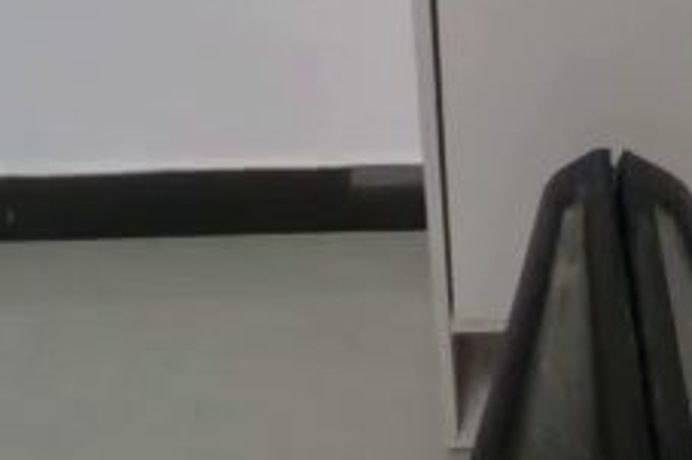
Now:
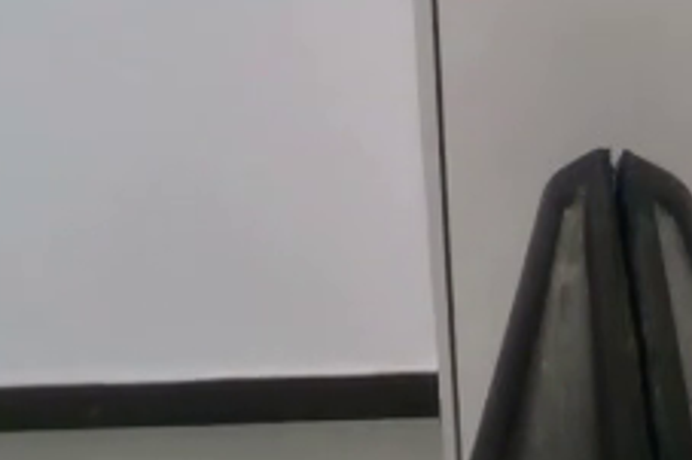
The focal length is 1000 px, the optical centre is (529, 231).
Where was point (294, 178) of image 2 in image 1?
out of view
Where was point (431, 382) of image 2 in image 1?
[416, 185]
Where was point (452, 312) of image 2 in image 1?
out of view
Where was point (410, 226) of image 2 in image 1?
out of view
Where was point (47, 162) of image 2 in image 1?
out of view
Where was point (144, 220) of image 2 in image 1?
out of view
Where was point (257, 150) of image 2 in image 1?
out of view
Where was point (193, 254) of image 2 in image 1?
out of view
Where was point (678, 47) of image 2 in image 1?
out of view
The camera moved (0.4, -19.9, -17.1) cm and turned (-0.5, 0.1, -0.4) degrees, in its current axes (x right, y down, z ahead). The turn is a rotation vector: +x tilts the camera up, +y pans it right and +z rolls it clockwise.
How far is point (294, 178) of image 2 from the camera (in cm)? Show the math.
In image 1: out of view, so can't triangulate
Depth ≈ 81.8 cm
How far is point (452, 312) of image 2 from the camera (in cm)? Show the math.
In image 1: out of view, so can't triangulate
Depth ≈ 56.2 cm
